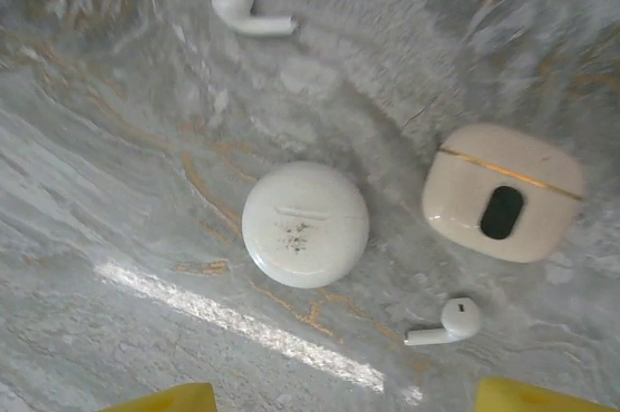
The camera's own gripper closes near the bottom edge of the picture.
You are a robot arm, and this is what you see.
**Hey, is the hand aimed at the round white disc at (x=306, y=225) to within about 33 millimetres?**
Yes.

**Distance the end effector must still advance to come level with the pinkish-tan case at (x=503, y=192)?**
Approximately 7.2 centimetres.

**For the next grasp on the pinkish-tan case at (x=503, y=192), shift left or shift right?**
Right.

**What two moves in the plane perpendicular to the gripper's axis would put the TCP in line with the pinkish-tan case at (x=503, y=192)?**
Right 5.4 centimetres and up 2.1 centimetres.

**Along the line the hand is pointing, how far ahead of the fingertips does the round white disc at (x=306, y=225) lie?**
Approximately 7.8 centimetres.

